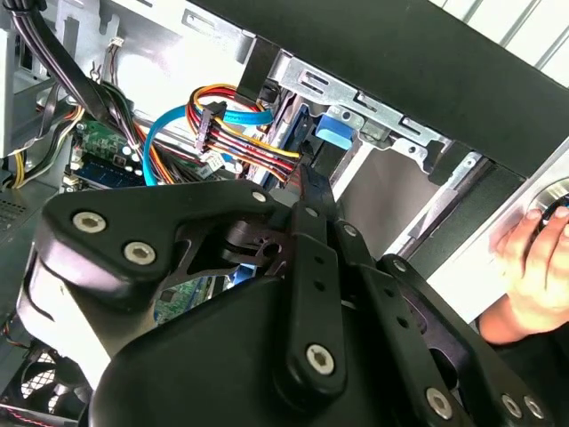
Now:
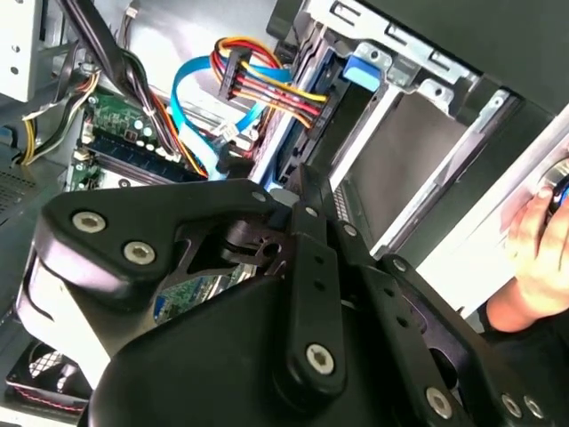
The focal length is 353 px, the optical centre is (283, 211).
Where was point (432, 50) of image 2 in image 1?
[402, 116]
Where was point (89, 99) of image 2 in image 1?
[77, 125]
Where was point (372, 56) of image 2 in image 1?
[344, 117]
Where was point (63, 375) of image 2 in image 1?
[55, 394]
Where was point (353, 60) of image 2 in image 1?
[325, 118]
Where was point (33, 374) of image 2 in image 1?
[25, 395]
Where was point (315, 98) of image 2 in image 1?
[288, 154]
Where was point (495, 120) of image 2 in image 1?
[468, 179]
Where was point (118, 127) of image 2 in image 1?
[107, 152]
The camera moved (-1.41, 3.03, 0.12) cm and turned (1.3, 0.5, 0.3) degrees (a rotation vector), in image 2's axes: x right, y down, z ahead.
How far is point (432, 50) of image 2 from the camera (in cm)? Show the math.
Match in image 1: (402, 116)
Lens distortion: small
Corrected for the turn = (402, 116) rotated by (-1.3, -0.5, -0.3) degrees = (397, 124)
Parallax in y = 124 - 50 = 74 px
Pixels from centre = 124 - 211 = -87 px
Depth = (focal length * move down - pixels from centre * move ahead) / parallax = (353 * 3.03 - (-87) * 0.12) / 74 = (1069.59 - (-10.44)) / 74 = 1080.03 / 74 = 14.6 cm
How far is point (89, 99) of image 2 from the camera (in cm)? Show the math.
Match in image 1: (77, 125)
Lens distortion: small
Corrected for the turn = (77, 125) rotated by (-1.3, -0.5, -0.3) degrees = (74, 134)
Parallax in y = 134 - 99 = 35 px
Pixels from centre = 134 - 211 = -77 px
Depth = (focal length * move down - pixels from centre * move ahead) / parallax = (353 * 3.03 - (-77) * 0.12) / 35 = (1069.59 - (-9.24)) / 35 = 1078.83 / 35 = 30.8 cm
